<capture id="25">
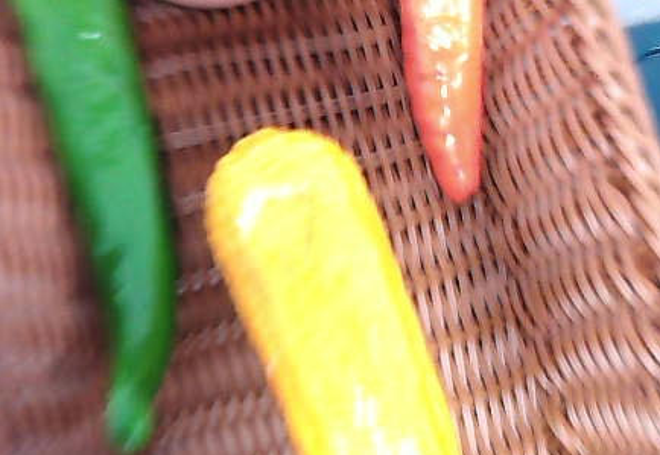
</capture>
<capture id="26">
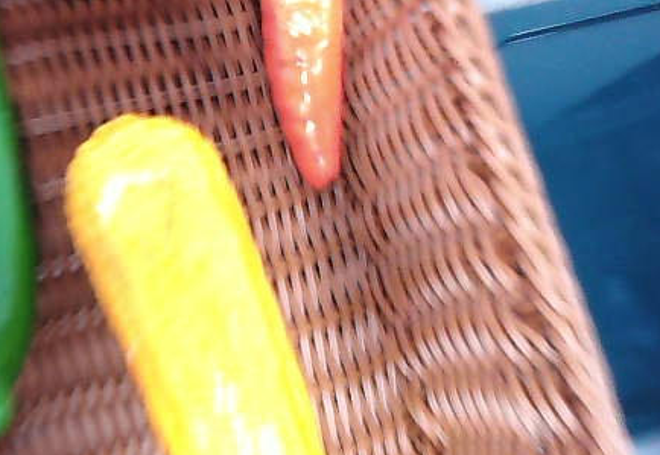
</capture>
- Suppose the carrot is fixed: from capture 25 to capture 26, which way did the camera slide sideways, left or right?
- Right.
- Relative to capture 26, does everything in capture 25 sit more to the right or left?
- Right.
